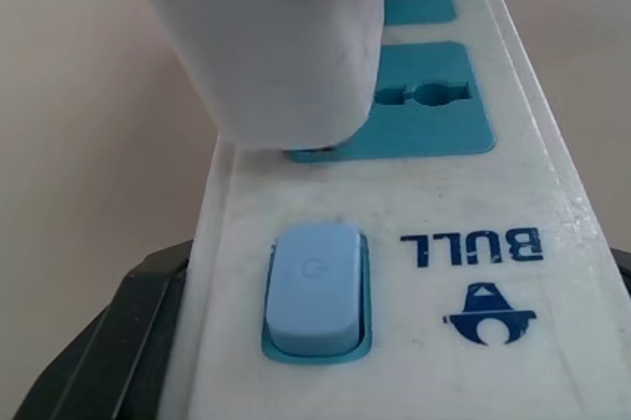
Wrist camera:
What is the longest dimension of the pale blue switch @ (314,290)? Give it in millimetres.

17 millimetres

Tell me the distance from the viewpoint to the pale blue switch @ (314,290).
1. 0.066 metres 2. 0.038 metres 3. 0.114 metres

1.

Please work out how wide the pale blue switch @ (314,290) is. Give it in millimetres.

11 millimetres

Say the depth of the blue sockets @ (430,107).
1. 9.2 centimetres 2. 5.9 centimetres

1.

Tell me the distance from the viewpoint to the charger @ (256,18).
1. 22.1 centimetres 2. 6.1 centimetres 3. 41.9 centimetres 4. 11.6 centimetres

2.

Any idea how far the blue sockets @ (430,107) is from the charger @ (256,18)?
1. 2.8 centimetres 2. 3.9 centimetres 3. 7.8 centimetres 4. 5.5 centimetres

2.

